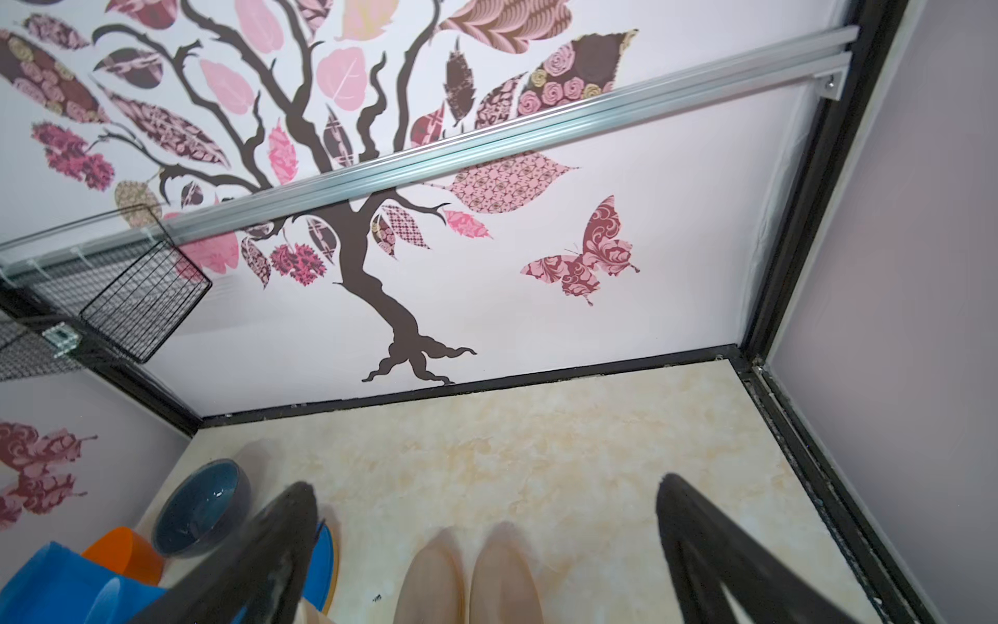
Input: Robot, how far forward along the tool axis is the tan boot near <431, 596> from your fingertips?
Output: 17.0 centimetres
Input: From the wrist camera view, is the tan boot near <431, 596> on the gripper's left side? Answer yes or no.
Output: Yes
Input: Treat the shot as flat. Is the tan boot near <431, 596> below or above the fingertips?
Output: Below
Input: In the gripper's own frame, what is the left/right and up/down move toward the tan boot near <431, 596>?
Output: Left 6.9 centimetres, then down 40.9 centimetres
